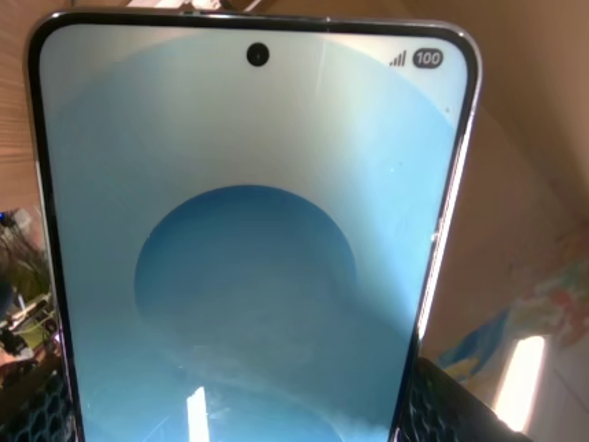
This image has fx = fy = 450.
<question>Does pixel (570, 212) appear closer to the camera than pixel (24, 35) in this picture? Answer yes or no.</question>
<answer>no</answer>
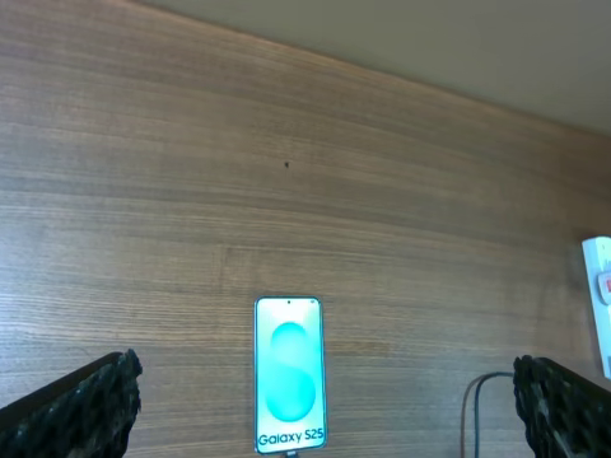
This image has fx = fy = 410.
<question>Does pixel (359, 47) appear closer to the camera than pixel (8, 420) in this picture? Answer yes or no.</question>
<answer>no</answer>
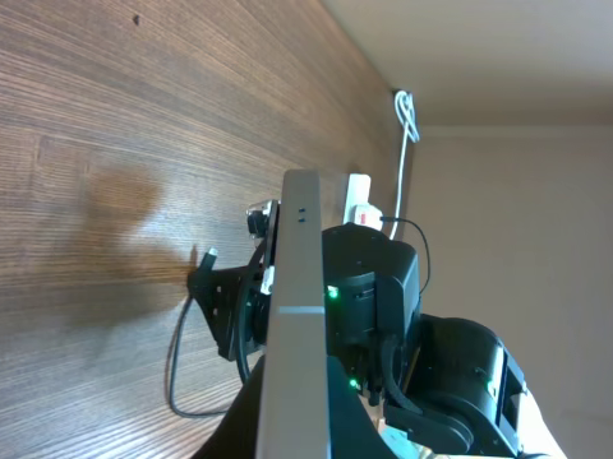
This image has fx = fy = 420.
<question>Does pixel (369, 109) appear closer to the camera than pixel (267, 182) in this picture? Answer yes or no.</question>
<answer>no</answer>
